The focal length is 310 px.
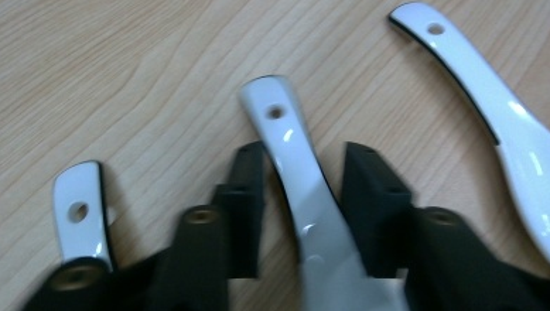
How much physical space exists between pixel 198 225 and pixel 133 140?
6.4 centimetres

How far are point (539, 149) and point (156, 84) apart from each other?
0.468ft

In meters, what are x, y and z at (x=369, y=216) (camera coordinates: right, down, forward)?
(0.023, 0.015, 0.074)

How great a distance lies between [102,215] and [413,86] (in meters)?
0.12

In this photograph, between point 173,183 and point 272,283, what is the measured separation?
5.0cm

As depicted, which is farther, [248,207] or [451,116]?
[451,116]

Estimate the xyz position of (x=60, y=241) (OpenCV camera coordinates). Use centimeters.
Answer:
(-6.8, 2.7, 9.6)

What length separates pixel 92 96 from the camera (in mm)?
121

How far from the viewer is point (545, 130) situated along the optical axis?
107 millimetres

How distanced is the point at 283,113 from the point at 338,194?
3.4cm

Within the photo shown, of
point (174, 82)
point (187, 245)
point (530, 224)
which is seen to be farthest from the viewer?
point (174, 82)

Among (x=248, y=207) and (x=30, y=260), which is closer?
(x=248, y=207)

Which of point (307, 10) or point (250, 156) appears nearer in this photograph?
point (250, 156)

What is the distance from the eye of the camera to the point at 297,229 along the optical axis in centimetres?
9.5

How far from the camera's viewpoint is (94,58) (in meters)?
0.13

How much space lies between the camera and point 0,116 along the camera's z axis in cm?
11.9

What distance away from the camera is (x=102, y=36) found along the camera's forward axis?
12.9cm

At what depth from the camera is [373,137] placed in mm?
117

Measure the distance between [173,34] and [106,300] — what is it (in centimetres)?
10.7

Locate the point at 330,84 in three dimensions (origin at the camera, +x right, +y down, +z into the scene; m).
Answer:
(0.022, -0.029, 0.123)

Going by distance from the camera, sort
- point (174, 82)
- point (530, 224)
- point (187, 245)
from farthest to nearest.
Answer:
point (174, 82)
point (530, 224)
point (187, 245)

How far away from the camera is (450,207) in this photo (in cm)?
11.0

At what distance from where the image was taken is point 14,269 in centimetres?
10.3
